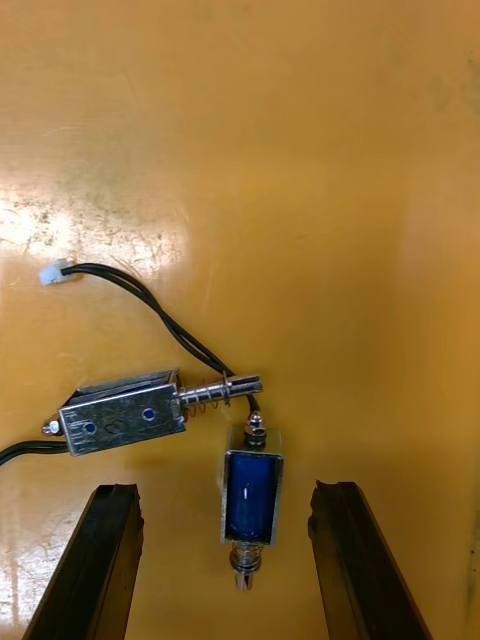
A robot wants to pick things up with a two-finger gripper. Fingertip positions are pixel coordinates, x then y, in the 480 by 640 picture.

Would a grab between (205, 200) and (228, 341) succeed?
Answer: No

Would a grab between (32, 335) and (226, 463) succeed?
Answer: No

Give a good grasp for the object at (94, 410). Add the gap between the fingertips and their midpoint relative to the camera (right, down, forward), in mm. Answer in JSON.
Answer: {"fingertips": [[134, 509], [135, 286]], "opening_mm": 66, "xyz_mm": [-27, 26, 110]}

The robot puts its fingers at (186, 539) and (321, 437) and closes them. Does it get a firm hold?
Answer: Yes

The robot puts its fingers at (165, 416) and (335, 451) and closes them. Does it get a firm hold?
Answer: No

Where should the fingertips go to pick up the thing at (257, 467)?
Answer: [[179, 494], [302, 503]]

